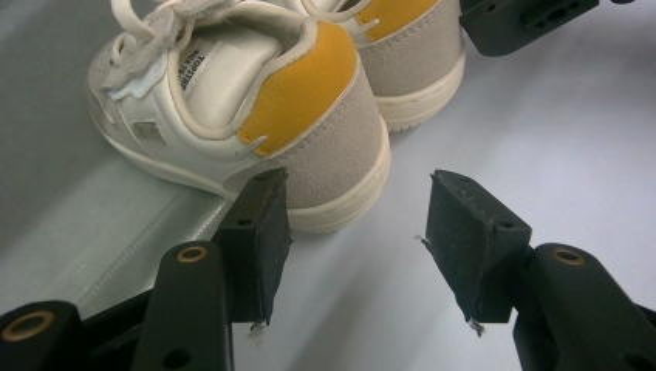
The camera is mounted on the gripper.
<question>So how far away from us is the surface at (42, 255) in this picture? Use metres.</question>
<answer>0.155 metres</answer>
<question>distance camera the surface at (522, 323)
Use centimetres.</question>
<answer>7.0 centimetres</answer>
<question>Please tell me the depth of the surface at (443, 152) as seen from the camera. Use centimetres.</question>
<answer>16.5 centimetres</answer>
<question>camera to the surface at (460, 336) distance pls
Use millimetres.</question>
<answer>131 millimetres</answer>
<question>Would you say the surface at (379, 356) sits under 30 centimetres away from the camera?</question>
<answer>yep</answer>
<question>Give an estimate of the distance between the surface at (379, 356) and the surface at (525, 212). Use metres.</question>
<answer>0.089 metres</answer>
